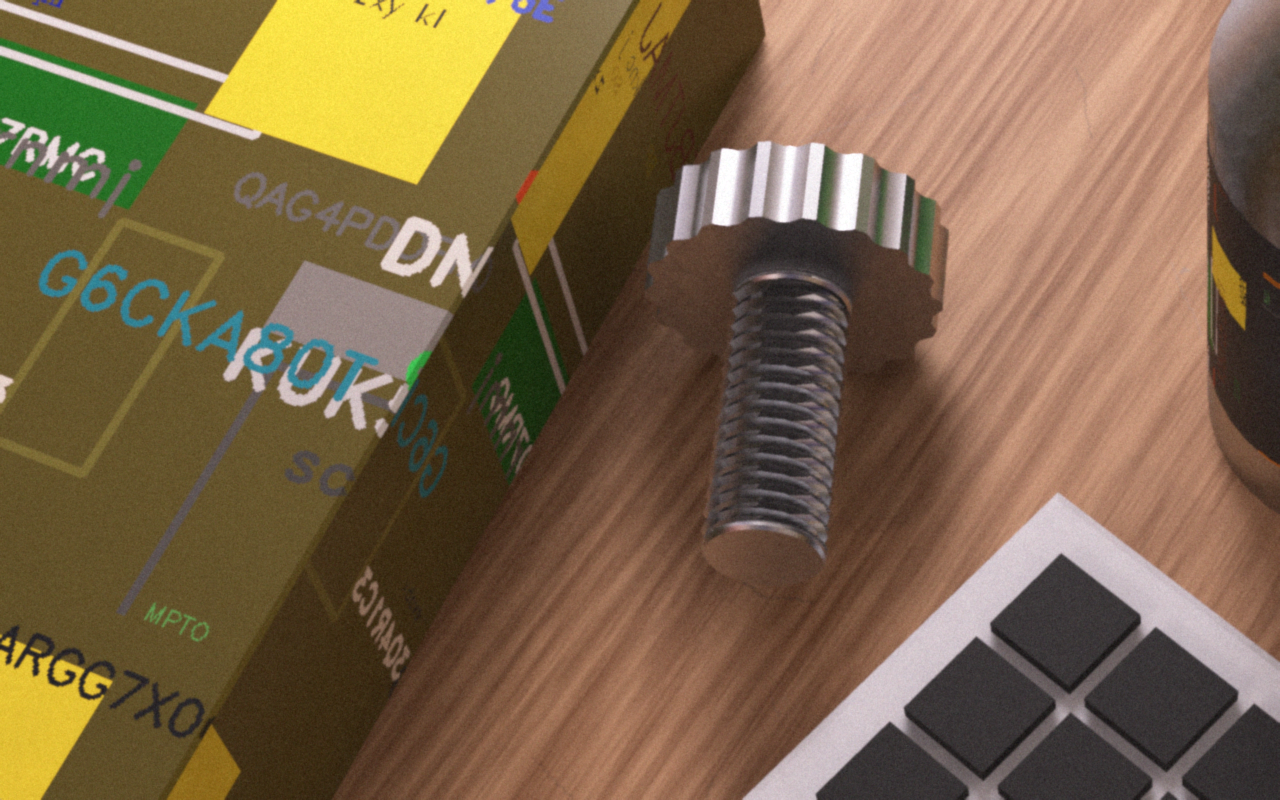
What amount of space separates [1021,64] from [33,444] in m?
0.187

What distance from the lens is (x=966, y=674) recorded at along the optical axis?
0.476 meters

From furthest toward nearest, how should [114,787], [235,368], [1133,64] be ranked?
[1133,64], [235,368], [114,787]

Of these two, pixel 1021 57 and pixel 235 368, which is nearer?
pixel 235 368

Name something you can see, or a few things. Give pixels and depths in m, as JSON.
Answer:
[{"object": "bolt", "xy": [789, 327], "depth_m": 0.494}]

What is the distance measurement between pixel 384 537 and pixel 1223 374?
0.431ft

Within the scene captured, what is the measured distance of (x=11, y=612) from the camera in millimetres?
466

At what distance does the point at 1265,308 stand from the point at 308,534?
143mm

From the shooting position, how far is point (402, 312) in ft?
1.585

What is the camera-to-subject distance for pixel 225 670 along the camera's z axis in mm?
455

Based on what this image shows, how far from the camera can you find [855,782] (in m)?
0.469

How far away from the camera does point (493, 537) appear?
520 mm

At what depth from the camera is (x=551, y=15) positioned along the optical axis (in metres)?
0.509

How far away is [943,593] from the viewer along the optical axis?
19.78 inches

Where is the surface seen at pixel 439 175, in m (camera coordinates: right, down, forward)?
(-0.031, -0.035, 0.495)

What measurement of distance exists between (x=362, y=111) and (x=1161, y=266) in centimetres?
13.5

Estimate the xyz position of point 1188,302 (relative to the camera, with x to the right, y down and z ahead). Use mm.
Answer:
(91, -16, 523)
